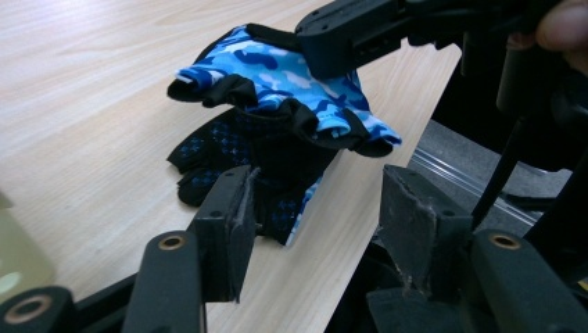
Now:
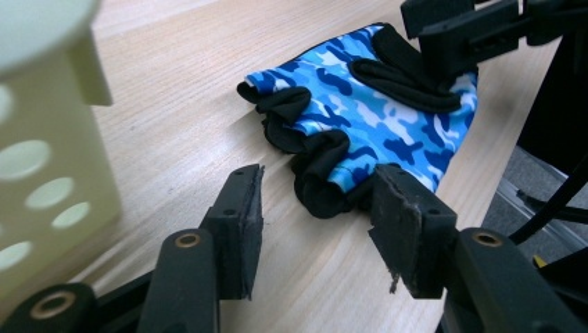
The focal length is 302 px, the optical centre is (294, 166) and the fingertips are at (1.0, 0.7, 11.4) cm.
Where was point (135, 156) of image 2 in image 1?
[68, 228]
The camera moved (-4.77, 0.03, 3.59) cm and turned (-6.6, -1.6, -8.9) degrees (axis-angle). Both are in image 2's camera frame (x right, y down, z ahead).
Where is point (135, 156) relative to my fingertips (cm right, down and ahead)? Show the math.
In image 1: (68, 228)
Lens distortion: small
Corrected for the turn = (68, 228) rotated by (6.6, 1.6, 8.9) degrees = (79, 158)
Shift in x = 79 − 135 = -56 px
Pixels from centre = 79 − 294 = -215 px
Depth = (focal length × move right − pixels from centre × move ahead) ÷ shift = (302 × (-4.77) − (-215) × 3.59) ÷ (-56) = (-1440.54 − (-771.85)) ÷ (-56) = -668.69 ÷ (-56) = 11.9 cm
Right of the camera = (x − centre x) × depth ÷ focal length = (135 − 294) × 11.9 ÷ 302 = -6.3 cm
Down from the camera = (y − centre y) × depth ÷ focal length = (156 − 166) × 11.9 ÷ 302 = -0.4 cm
Offset = (right, down, depth) − fingertips = (-6.3, -0.4, 11.9) − (1.0, 0.7, 11.4) = (-7.3, -1.1, 0.5) cm
Between the fingers? no
